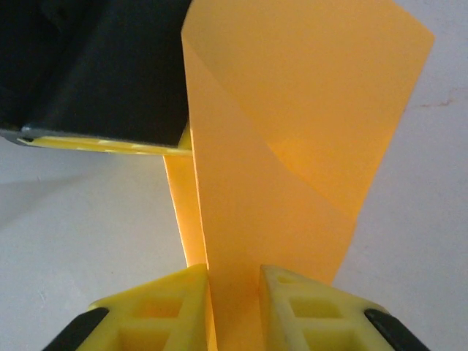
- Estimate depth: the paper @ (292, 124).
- 12.2 cm
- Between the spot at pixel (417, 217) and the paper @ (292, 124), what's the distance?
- 6.2 cm
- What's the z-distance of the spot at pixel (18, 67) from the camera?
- 6.0 cm
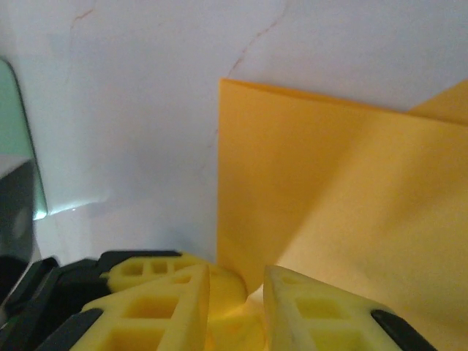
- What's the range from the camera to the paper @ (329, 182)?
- 9.4 cm
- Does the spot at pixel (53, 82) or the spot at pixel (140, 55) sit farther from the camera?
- the spot at pixel (53, 82)
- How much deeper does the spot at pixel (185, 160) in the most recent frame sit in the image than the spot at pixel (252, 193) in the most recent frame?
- 2.8 cm
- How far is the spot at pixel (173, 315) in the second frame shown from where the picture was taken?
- 6.2 cm
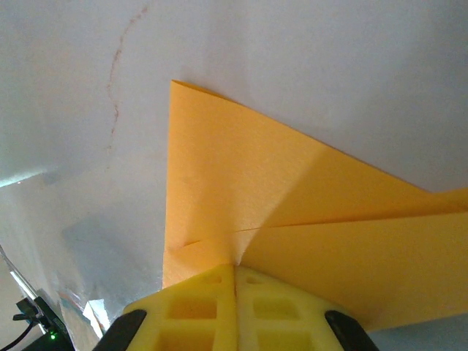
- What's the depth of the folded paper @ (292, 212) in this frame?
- 6.9 cm
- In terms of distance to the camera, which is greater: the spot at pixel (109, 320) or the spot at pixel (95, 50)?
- the spot at pixel (109, 320)
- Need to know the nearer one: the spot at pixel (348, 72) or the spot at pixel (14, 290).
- the spot at pixel (348, 72)
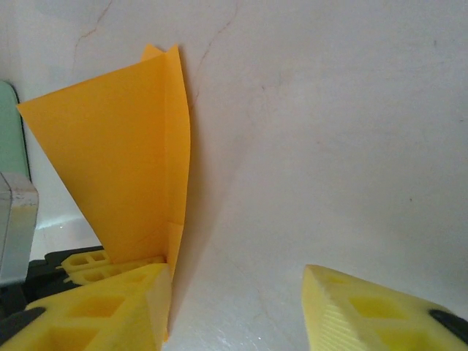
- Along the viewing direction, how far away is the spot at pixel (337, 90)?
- 10.8 cm
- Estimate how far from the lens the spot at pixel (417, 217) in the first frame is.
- 11.4 cm
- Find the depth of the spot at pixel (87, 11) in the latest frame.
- 22.2 cm
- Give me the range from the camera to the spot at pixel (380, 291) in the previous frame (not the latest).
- 6.3 cm
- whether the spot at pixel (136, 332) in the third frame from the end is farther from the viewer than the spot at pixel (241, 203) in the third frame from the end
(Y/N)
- N
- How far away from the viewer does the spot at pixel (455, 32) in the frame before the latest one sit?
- 3.9 cm
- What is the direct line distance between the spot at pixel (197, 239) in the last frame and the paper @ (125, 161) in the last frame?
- 6.5 cm
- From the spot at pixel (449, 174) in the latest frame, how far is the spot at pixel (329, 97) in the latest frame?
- 4.8 cm
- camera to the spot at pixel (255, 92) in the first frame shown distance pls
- 11.8 cm
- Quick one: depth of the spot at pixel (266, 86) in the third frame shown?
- 6.0 cm
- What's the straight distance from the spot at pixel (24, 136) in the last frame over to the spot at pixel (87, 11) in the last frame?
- 25.4 cm
